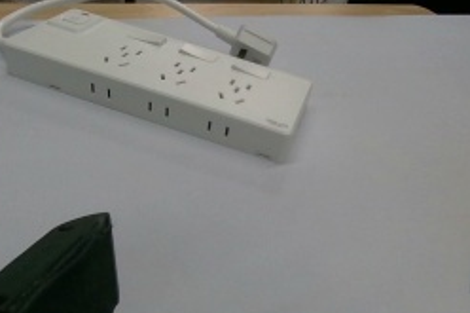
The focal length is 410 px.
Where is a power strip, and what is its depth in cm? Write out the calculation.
Position in the image: (199, 92)
Opposite edges: (13, 34), (298, 122)
Size in pixels = √((298 - 13)² + (122 - 34)²) = 298 px
Real size ≈ 21.6 cm
Distance = focal length · real size / size in pixels = 410 · 21.6 / 298 = 29.7 cm
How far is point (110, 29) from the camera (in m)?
0.330
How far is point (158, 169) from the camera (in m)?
0.257
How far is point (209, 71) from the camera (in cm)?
31.0
